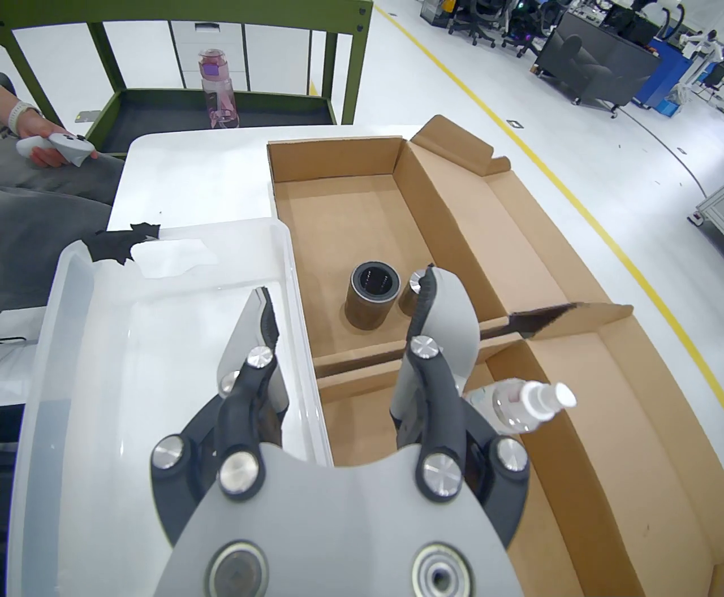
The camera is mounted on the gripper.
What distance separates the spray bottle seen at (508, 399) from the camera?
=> 19.2 centimeters
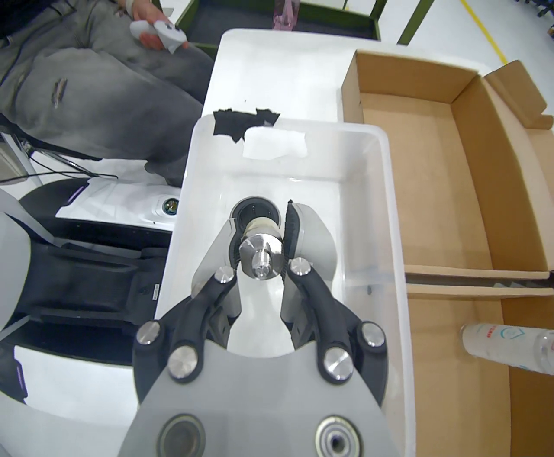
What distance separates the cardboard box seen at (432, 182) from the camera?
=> 29.7 centimeters
